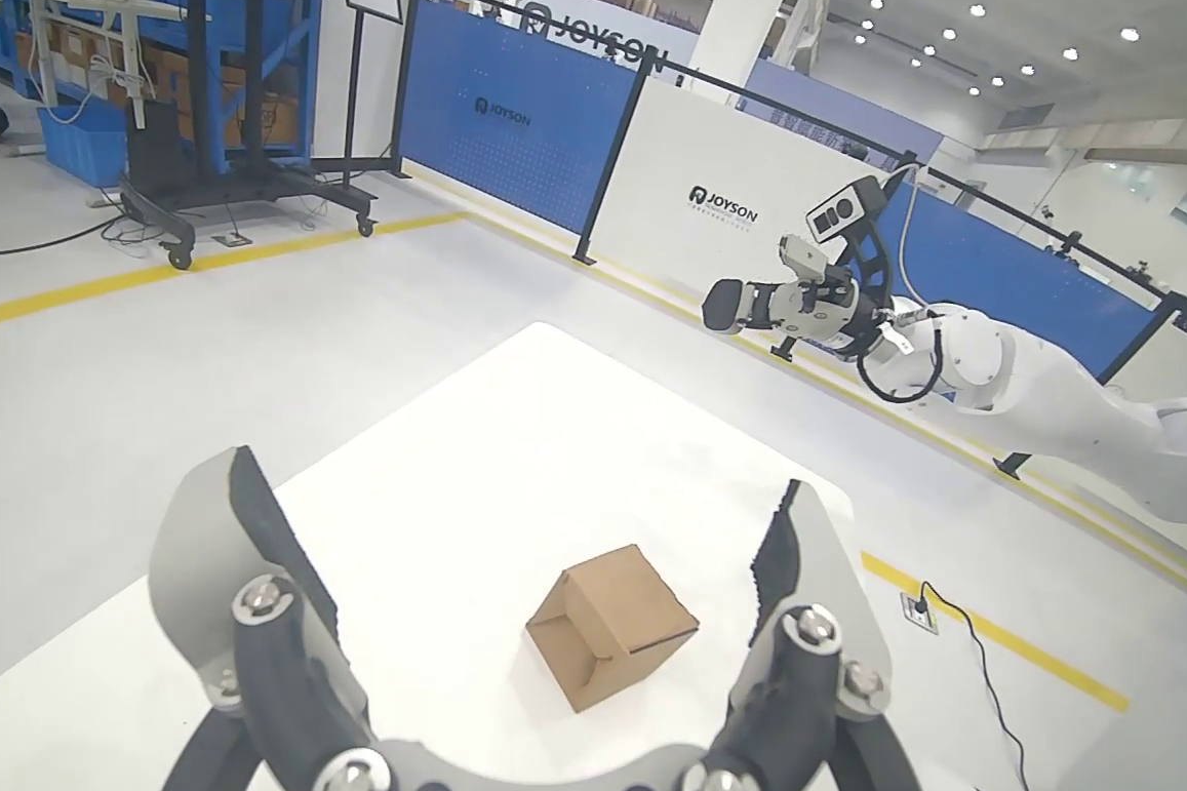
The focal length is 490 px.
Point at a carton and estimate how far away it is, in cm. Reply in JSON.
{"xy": [612, 625], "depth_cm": 33.5}
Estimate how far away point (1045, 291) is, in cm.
229.2
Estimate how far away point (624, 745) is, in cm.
35.9
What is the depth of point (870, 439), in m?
2.498
